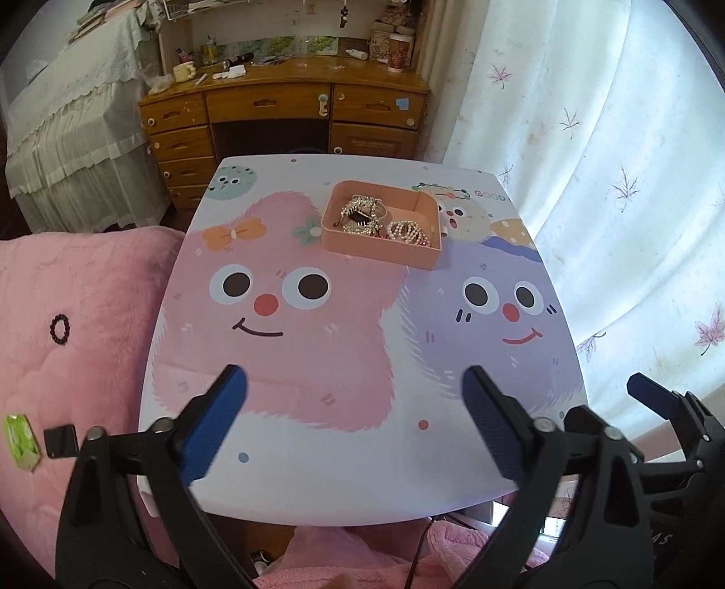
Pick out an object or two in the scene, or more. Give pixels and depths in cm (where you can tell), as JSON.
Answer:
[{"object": "green packet", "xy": [21, 441]}, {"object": "small black square", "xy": [60, 441]}, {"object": "pink blanket", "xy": [91, 290]}, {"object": "small dark bead ring", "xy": [60, 330]}, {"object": "worktop", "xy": [317, 453], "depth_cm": 27.0}, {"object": "jewelry", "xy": [408, 233], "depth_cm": 44.4}]

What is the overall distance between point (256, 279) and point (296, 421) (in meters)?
0.205

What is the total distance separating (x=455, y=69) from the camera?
23.66 inches

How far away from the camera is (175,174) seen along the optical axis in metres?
1.054

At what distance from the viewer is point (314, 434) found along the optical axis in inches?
11.11

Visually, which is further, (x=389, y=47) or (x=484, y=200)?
(x=389, y=47)

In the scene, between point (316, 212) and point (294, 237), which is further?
point (316, 212)

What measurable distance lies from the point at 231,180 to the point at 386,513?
2.035 ft

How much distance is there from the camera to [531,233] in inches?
19.87

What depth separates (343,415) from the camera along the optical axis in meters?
0.298

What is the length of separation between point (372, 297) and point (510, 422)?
31.6 cm

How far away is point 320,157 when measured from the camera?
0.570 m

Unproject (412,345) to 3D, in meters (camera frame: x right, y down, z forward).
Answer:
(0.074, 0.080, 0.352)

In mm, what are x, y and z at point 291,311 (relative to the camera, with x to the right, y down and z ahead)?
(-85, 36, 364)

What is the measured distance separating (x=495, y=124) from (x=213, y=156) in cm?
108.4

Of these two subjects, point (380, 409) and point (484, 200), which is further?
point (484, 200)

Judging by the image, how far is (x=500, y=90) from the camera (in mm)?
491

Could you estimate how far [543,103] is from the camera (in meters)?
0.362
